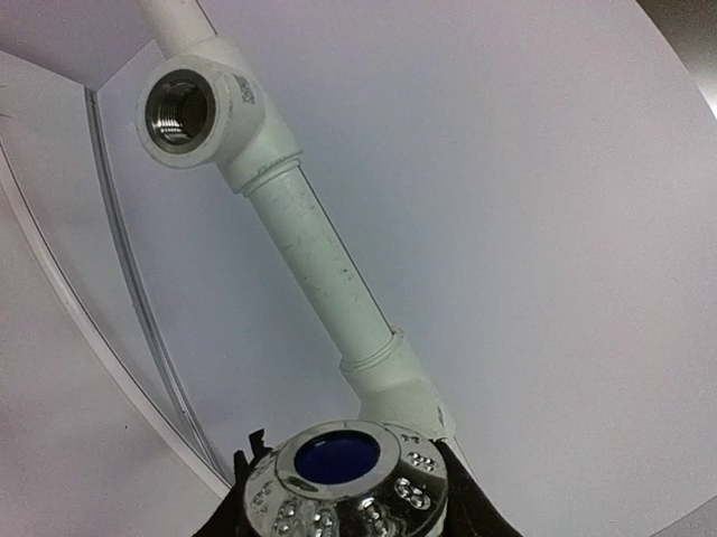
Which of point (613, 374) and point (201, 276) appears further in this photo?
point (201, 276)

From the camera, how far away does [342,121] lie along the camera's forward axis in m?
0.510

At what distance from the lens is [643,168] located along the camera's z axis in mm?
404

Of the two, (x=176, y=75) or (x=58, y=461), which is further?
(x=58, y=461)

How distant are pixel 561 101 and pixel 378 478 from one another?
53.4 centimetres

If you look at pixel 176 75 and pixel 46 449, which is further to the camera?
pixel 46 449

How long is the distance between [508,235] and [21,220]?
0.630 meters

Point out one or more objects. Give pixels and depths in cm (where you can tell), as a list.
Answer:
- open threaded socket (180, 109): 11.8 cm
- white fitting (403, 386): 16.3 cm
- water faucet (350, 482)

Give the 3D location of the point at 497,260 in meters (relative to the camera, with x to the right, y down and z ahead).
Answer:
(0.181, -0.011, 0.452)

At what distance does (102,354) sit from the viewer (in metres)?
0.429

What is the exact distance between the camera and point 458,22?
47.0 centimetres

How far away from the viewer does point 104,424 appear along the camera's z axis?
0.387 m

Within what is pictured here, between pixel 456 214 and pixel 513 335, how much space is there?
167mm

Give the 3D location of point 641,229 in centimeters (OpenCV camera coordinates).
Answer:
(37.9, -5.1, 40.3)

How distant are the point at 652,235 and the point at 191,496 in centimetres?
72.0

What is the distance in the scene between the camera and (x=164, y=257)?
1.904 feet

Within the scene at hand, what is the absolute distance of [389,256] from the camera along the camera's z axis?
1.600 feet

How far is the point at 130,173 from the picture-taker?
61.0 centimetres
